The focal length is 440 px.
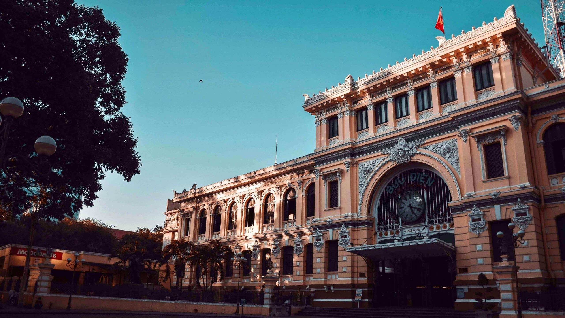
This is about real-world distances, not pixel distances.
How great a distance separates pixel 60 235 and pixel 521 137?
175 ft

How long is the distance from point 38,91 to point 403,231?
2060 centimetres

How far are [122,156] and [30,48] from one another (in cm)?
645

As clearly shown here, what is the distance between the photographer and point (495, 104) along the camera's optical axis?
22.8 m

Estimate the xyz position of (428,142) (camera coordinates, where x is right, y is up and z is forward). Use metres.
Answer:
(8.63, 1.00, 25.81)

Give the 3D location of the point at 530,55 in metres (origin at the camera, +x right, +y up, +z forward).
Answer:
(14.52, 6.09, 25.61)

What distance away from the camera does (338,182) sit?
2980 centimetres

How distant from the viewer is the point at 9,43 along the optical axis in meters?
16.9

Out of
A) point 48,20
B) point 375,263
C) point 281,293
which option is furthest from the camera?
point 281,293

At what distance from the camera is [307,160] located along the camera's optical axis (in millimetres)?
34500

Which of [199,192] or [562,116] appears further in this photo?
[199,192]

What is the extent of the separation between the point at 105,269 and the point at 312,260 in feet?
84.0

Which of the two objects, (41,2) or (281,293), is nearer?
(41,2)

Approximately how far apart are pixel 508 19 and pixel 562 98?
5.02 metres

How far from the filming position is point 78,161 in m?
19.5

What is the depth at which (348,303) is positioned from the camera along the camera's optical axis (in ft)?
87.0

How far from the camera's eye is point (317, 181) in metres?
31.8

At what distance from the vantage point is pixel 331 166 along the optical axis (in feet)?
101

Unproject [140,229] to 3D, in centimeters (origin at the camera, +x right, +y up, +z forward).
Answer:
(-2251, -1119, 6912)

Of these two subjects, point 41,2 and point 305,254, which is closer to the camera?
point 41,2

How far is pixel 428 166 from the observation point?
25.9m

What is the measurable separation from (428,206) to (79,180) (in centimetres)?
1888

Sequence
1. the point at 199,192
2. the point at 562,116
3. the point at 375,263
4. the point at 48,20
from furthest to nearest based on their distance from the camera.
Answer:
1. the point at 199,192
2. the point at 375,263
3. the point at 562,116
4. the point at 48,20
